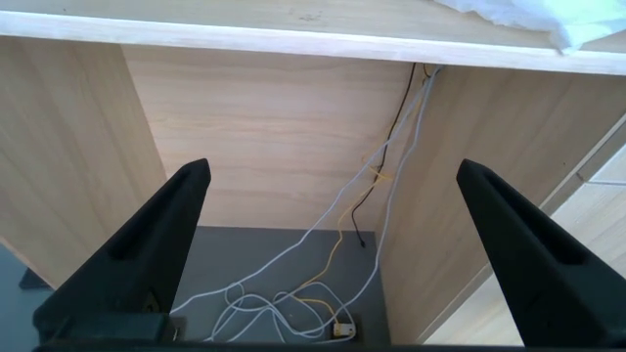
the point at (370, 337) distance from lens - 1038mm
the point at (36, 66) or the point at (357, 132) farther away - The point at (357, 132)
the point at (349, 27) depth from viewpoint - 251mm
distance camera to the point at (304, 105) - 873mm
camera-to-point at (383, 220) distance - 1153mm
